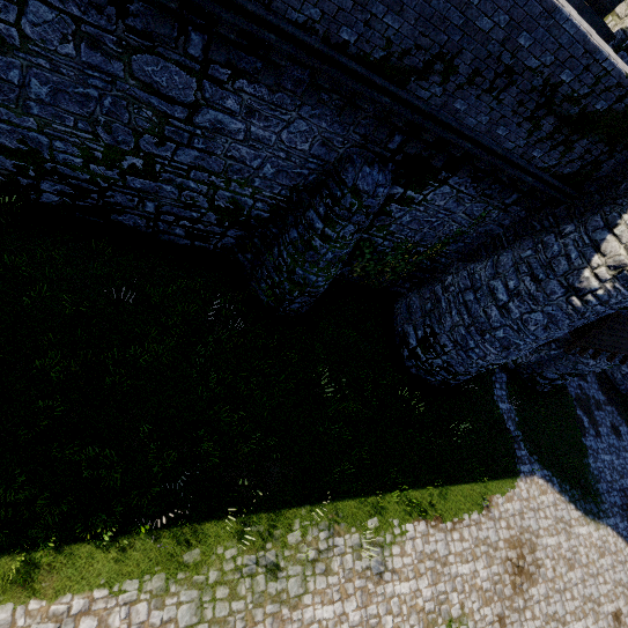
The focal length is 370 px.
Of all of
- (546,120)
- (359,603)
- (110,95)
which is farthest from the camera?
(359,603)

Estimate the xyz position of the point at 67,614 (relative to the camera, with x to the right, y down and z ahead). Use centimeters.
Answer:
(-495, 601, 762)

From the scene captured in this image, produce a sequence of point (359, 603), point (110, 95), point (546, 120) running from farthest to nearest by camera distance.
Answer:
point (359, 603) → point (546, 120) → point (110, 95)

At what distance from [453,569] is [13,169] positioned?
686 inches

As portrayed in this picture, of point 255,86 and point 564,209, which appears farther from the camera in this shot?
point 564,209

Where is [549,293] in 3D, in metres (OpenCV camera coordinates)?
(7.21, -0.67, 11.32)

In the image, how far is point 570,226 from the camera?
37.0 ft

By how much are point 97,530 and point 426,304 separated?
12724mm

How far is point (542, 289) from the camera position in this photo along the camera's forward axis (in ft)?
37.6

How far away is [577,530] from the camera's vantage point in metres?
16.9

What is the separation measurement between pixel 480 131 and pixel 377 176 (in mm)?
2574

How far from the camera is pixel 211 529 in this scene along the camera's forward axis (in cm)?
951

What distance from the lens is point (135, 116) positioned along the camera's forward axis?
26.2 ft

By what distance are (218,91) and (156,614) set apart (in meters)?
11.4

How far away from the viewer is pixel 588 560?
16.4 m

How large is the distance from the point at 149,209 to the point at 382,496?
37.9 feet

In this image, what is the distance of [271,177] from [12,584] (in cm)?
1055

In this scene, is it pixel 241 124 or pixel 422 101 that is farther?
pixel 241 124

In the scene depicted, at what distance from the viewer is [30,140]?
8284 mm

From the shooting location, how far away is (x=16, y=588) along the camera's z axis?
746 centimetres

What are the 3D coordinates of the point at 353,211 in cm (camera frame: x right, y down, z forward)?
(108, -287, 1013)

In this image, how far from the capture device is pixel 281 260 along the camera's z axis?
1166cm

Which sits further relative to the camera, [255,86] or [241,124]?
[241,124]
